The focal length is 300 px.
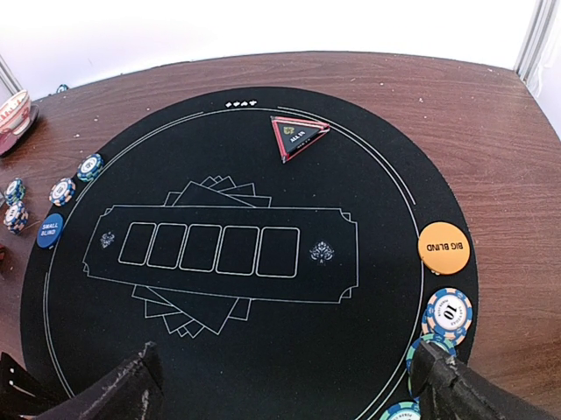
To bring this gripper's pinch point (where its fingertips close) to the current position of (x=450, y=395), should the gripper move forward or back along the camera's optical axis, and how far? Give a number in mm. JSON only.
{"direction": "back", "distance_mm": 26}

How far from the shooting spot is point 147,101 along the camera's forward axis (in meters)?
0.41

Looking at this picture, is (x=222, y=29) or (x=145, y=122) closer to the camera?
(x=145, y=122)

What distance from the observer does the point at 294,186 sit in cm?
28.4

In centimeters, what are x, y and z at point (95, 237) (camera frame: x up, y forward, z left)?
(-3.2, 27.8, 20.5)

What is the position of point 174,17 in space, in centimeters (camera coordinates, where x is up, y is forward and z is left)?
(33.3, 42.1, 19.2)

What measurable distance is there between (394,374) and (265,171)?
0.22 metres

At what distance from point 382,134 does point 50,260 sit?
0.41 metres

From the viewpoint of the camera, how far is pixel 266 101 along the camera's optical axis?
364 millimetres

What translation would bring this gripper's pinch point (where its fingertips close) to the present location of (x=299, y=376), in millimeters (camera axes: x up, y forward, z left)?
(-68, 99, -9)

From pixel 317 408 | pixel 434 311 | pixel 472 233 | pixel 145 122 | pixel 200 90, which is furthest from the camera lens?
pixel 200 90

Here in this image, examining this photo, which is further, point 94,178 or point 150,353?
point 94,178

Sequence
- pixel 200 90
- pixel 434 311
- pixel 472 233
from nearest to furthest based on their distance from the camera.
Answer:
pixel 434 311 < pixel 472 233 < pixel 200 90

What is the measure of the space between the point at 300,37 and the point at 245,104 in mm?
188

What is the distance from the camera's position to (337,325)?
0.21 m

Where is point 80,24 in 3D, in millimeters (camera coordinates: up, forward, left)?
(369, 417, 410)

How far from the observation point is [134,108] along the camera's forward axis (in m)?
0.41

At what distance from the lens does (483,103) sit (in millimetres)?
334

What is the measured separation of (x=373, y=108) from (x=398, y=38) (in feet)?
0.64

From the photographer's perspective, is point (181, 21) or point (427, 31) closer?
point (427, 31)

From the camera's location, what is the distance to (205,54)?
0.48m

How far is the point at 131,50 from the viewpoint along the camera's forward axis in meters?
0.48

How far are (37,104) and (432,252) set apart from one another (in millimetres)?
842

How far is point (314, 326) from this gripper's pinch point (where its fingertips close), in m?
0.13

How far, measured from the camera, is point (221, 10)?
0.41 m

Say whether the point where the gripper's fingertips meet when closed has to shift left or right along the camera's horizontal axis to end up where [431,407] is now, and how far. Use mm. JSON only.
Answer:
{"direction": "right", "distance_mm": 48}

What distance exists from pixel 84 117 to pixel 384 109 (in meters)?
0.48
